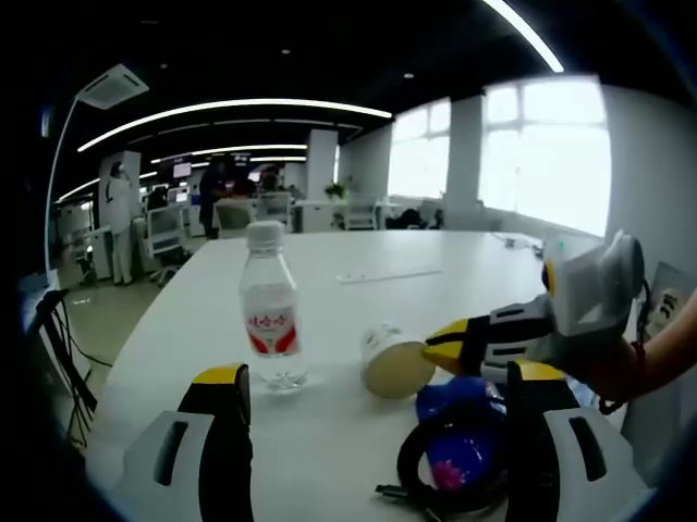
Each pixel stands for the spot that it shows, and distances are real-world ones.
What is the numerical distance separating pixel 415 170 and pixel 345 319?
12.566 feet

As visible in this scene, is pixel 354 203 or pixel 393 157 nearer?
pixel 354 203

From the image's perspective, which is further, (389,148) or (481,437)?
(389,148)

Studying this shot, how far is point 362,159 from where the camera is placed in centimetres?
521.9

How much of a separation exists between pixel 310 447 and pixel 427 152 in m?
3.928

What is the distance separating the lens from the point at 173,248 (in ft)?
6.214

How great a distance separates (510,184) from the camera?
2205 millimetres

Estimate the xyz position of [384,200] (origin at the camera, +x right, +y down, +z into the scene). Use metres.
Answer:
(0.211, -1.092, 3.658)

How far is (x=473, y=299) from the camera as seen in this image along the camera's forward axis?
1.543 feet

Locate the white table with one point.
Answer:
(457,261)

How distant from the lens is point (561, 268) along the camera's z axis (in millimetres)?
105

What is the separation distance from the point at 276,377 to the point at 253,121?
5398 mm

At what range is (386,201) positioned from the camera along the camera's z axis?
11.602ft

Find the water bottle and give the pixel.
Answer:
(270, 321)

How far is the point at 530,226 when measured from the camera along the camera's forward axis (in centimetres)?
204.8

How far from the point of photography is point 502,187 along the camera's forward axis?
7.547 feet

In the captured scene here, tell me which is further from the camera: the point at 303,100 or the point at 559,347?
the point at 303,100

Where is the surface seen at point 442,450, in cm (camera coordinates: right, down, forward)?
(6.2, 16.1, 14.9)

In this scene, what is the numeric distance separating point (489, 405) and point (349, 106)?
432.6cm
